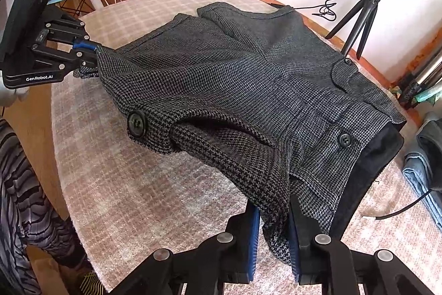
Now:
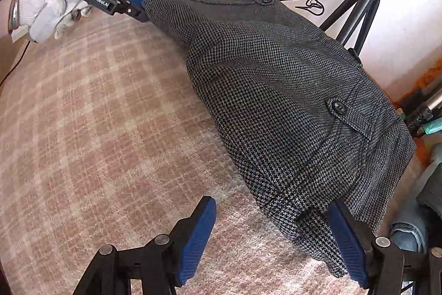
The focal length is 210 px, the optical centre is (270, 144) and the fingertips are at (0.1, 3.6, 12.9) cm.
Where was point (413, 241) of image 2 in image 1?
[421, 163]
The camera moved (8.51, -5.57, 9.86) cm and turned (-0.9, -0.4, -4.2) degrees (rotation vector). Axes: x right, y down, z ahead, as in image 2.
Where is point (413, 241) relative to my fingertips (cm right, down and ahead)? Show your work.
Same point in image 1: (421, 163)
Lens distortion: too large to triangulate
Depth ~ 16.3 cm
Right of the camera ~ 14.9 cm
Down from the camera ~ 10.0 cm
Offset = (right, down, depth) - fingertips = (14.9, 10.0, 16.3) - (0.1, 3.6, 12.9) = (14.8, 6.4, 3.4) cm
Would closing now pinch that exact spot? no
